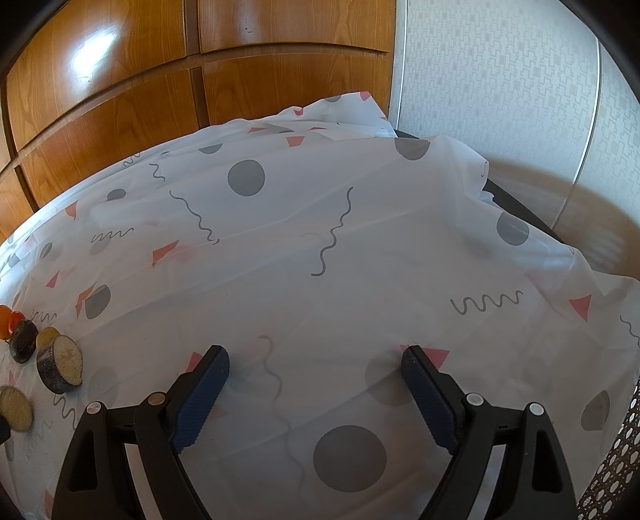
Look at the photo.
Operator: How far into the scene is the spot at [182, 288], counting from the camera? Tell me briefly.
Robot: The spot at [182, 288] is at a depth of 14.2 centimetres.
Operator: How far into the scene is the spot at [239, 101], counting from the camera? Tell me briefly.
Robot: The spot at [239, 101] is at a depth of 31.8 centimetres.
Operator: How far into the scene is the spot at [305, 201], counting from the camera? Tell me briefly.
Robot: The spot at [305, 201] is at a depth of 18.5 centimetres.
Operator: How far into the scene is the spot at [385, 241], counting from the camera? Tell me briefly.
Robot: The spot at [385, 241] is at a depth of 16.6 centimetres.
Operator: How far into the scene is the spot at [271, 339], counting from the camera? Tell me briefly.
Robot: The spot at [271, 339] is at a depth of 12.0 centimetres.
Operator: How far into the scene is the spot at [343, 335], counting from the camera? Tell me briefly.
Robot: The spot at [343, 335] is at a depth of 12.2 centimetres.
